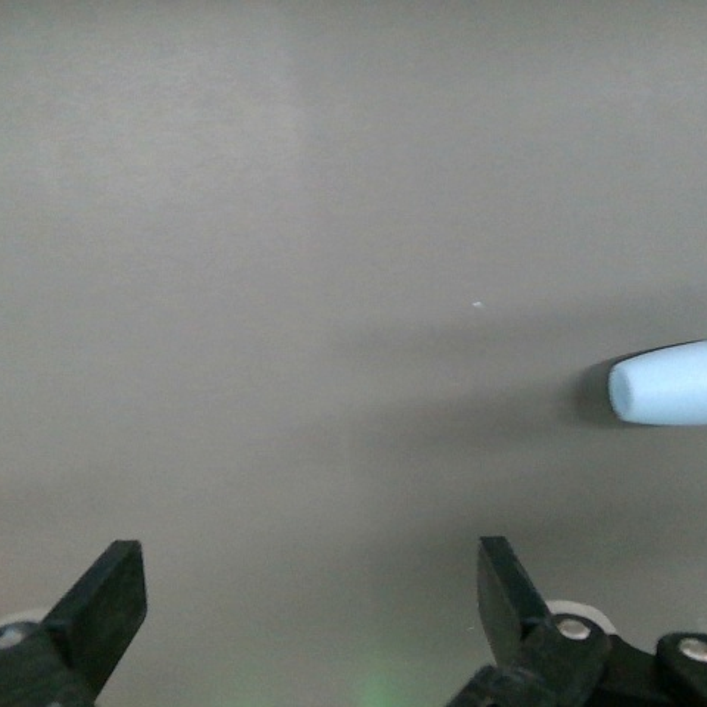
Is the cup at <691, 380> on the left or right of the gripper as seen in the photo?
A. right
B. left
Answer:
A
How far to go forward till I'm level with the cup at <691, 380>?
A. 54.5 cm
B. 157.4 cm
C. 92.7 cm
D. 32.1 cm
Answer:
D
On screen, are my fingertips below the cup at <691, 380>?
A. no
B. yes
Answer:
B
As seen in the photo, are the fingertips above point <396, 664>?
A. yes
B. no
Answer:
A
